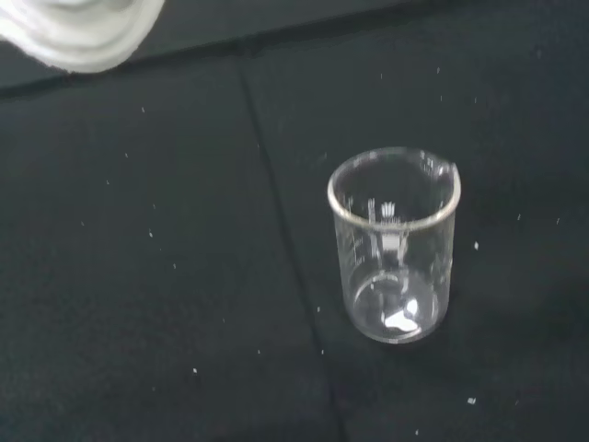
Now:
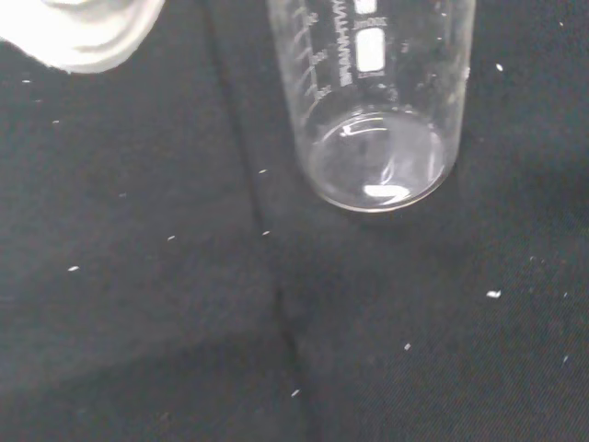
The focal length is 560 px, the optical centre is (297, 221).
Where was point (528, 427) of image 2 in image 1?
out of view
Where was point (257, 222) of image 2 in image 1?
[315, 344]
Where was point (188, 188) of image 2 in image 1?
[268, 318]
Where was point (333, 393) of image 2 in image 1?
out of view
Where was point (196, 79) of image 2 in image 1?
[271, 241]
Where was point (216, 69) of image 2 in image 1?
[284, 234]
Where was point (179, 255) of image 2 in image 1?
[265, 365]
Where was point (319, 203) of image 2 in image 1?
[357, 334]
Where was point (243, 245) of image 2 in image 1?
[307, 360]
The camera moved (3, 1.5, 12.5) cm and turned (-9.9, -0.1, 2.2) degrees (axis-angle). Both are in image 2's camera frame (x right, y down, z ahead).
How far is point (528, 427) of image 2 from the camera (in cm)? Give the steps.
Match in image 1: out of view, so can't triangulate
Depth ≈ 17.6 cm
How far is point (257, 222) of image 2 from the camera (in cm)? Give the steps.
Match in image 1: (315, 344)
Lens distortion: small
Without the rotation = (315, 344) rotated by (9.9, 0.1, -2.2) degrees = (318, 245)
Disparity in x = 318 − 257 = 61 px
Pixels from centre = 318 − 297 = 21 px
Depth = (focal length × move right − pixels from centre × move ahead) / disparity = (560 × 3 − 21 × 12.5) / 61 = (1680 − 262.5) / 61 = 1417.5 / 61 = 23.2 cm
